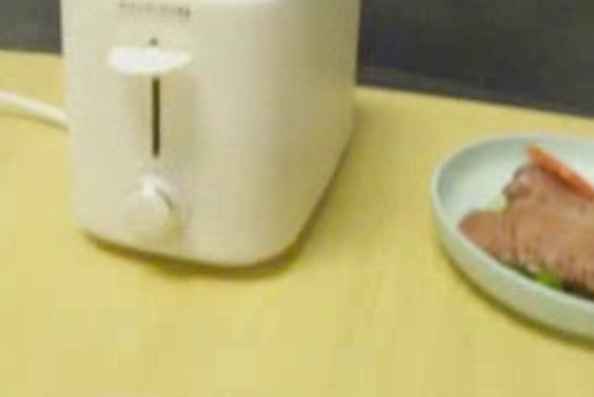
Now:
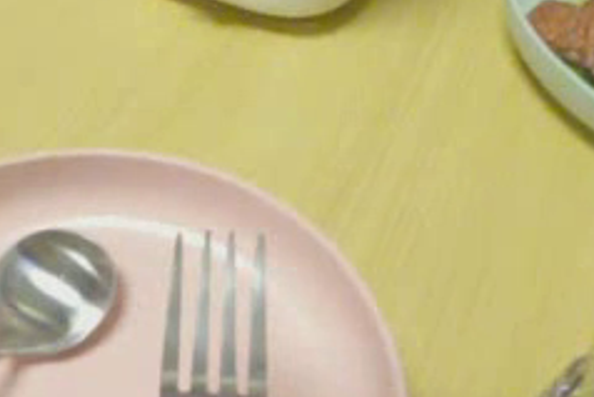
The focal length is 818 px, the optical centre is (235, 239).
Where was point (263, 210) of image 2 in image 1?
out of view
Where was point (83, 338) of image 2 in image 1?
out of view
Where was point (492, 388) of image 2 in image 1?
out of view
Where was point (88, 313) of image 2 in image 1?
out of view
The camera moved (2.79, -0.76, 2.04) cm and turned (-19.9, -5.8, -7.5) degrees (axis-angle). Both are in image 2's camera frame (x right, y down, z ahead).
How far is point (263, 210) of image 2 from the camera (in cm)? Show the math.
In image 1: out of view, so can't triangulate
Depth by eye ≈ 30.3 cm
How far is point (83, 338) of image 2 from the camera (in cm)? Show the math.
In image 1: out of view, so can't triangulate
Depth by eye ≈ 28.7 cm
